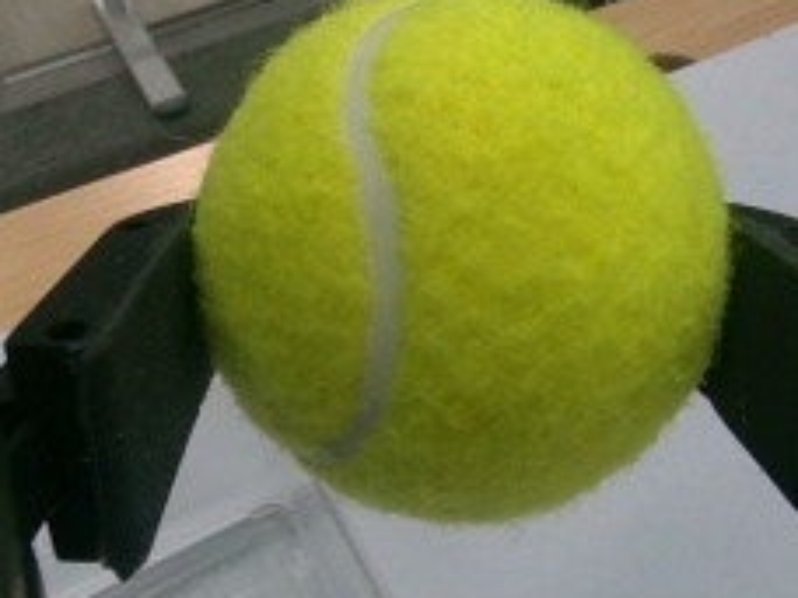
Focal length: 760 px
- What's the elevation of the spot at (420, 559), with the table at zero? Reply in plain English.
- It's 0.0 cm up.
